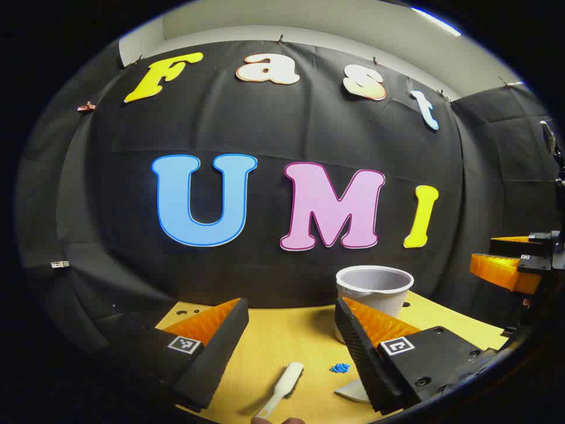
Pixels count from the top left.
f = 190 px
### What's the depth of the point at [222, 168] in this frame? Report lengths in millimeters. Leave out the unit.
482

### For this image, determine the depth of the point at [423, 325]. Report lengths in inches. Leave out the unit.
15.6

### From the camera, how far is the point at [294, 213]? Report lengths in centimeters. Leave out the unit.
52.7

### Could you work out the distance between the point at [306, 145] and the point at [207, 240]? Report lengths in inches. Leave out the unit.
16.4

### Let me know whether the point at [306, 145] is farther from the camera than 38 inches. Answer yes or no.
No

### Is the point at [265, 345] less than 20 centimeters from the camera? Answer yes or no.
No

